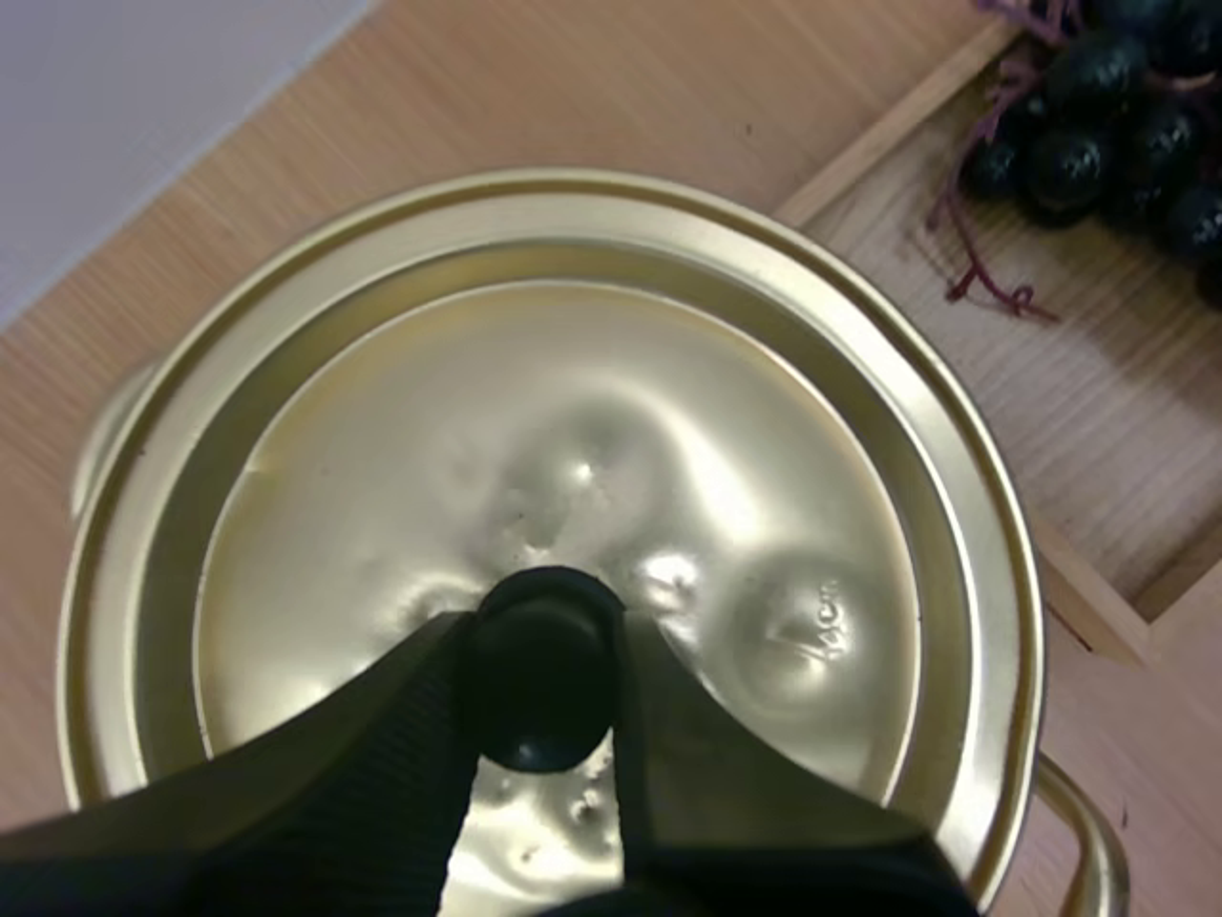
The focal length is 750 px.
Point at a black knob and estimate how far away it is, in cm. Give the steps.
Position in the image: (541, 621)
Edge pixels: (538, 570), (538, 772)
Apparent size = 772 − 570 = 202 px
Physical size ≈ 3.3 cm
Depth = focal length × physical size ÷ apparent size = 750 × 3.3 ÷ 202 = 12.3 cm
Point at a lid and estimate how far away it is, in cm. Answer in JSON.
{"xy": [631, 440], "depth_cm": 14.6}
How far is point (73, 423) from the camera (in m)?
0.24
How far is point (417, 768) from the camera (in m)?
0.10
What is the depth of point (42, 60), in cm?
25.9
